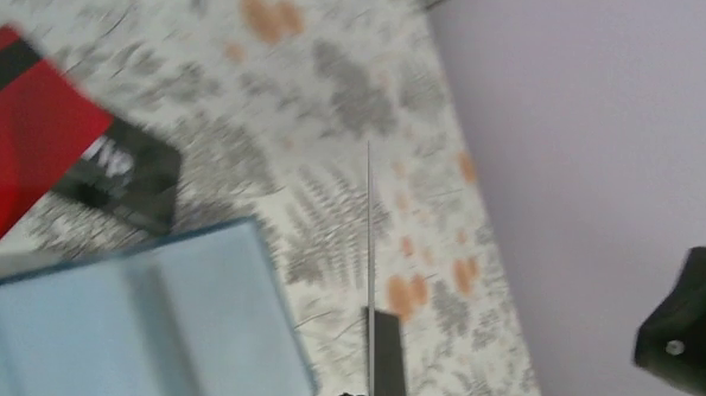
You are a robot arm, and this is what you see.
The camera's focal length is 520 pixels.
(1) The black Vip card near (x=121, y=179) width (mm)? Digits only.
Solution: 46
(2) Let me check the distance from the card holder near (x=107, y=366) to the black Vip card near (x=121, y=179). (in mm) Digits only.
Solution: 88
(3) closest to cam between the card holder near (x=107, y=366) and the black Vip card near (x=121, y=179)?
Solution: card holder
